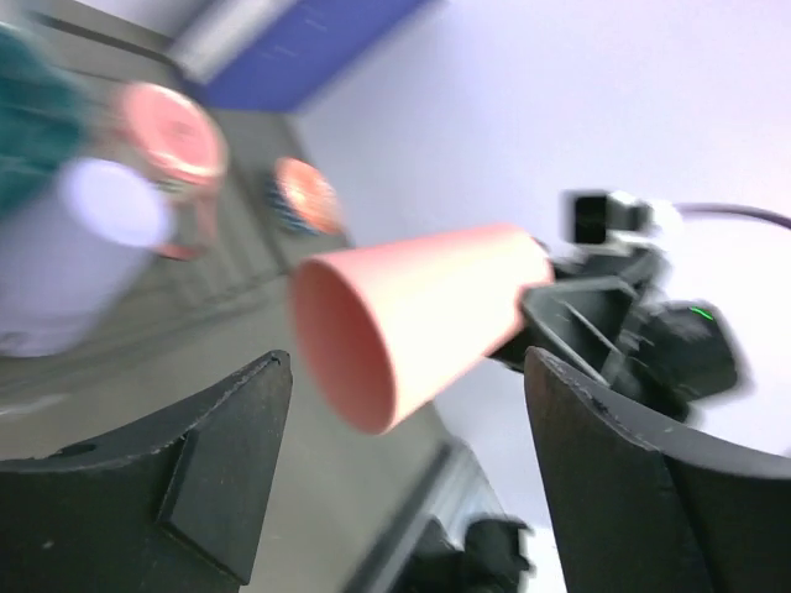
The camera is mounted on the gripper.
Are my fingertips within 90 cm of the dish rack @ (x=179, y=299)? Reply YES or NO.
YES
